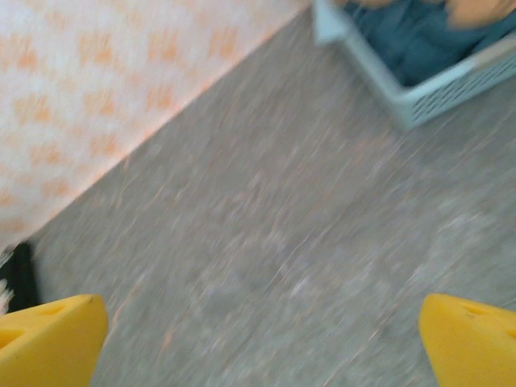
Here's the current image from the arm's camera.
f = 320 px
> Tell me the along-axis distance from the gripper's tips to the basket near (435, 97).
9.8 in.
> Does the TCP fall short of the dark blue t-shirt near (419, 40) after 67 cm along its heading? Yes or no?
No.
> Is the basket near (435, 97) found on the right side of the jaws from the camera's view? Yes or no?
Yes.
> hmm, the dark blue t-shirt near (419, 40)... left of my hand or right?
Right.
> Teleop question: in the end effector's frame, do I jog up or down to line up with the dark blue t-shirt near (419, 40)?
Up.
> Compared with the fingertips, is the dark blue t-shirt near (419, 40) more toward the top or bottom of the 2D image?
Top.
